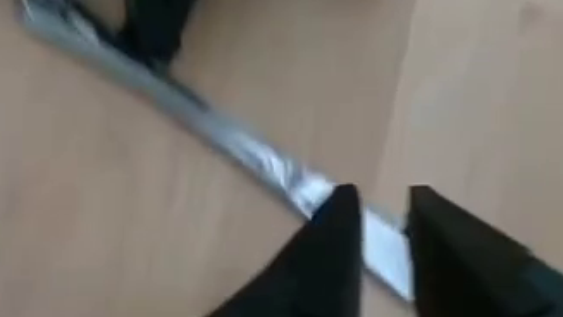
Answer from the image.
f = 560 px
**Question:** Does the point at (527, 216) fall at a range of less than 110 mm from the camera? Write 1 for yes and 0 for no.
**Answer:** 0

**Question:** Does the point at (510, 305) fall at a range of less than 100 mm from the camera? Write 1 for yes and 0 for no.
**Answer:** 1

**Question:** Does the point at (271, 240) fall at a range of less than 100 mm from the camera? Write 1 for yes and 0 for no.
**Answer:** 0

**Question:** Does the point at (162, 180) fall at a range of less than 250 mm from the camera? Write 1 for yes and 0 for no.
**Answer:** 1

